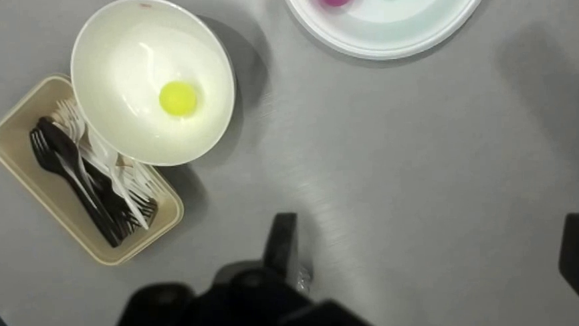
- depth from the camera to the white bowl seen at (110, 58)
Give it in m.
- 0.562 m
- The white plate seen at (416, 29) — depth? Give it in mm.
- 509 mm
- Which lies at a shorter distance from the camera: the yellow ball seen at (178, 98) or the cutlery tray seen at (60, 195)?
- the yellow ball
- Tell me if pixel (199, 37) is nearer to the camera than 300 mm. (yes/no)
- no
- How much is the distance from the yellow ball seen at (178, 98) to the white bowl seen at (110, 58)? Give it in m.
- 0.084 m
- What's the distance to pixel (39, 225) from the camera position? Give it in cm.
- 71.1 cm
